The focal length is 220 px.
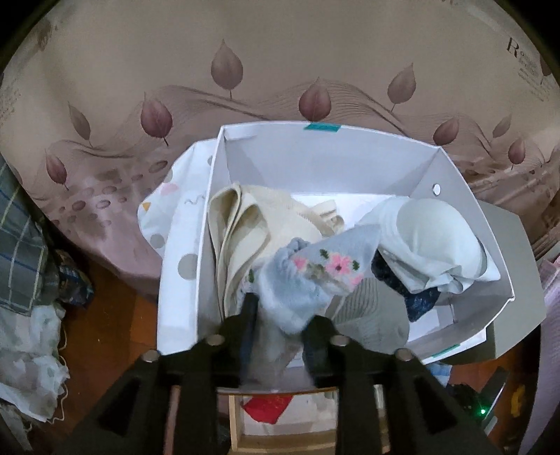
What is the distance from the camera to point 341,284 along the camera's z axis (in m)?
0.091

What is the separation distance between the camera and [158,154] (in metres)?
0.371

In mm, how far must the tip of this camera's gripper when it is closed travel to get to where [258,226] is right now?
50

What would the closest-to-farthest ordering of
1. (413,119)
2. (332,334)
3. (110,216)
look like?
1. (332,334)
2. (413,119)
3. (110,216)

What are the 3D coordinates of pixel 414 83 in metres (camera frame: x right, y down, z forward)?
(0.239, -0.272, 0.238)

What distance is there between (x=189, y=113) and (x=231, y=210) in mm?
310

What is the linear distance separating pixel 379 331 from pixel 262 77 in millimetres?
375

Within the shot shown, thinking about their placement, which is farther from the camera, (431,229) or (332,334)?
(431,229)

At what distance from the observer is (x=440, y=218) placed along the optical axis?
0.186 m

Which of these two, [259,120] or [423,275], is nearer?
[423,275]

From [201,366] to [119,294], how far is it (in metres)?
0.885

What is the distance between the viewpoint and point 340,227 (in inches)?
10.34

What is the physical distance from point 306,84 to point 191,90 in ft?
0.638

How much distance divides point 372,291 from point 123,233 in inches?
21.70

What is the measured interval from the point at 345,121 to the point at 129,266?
616 mm

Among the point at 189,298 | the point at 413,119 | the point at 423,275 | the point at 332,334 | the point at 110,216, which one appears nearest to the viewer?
the point at 332,334

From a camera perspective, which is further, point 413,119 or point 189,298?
point 413,119

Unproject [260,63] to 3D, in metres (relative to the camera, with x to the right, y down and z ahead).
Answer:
(-0.025, -0.272, 0.247)

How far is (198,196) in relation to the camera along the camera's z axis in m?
0.287

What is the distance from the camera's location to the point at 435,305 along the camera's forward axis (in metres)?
0.223

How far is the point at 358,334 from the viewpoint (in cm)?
16.2

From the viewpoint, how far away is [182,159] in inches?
14.14

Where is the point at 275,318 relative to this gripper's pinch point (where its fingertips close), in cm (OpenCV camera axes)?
(0.0, 0.2, -3.5)

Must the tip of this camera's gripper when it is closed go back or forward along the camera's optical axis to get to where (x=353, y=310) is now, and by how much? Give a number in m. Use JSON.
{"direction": "forward", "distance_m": 0.046}

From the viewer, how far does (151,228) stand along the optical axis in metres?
0.395

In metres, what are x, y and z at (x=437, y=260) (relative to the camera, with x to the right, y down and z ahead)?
(0.157, 0.019, 0.166)

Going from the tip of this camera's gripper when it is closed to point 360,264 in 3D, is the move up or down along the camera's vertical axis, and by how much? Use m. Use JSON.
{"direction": "up", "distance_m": 0.024}
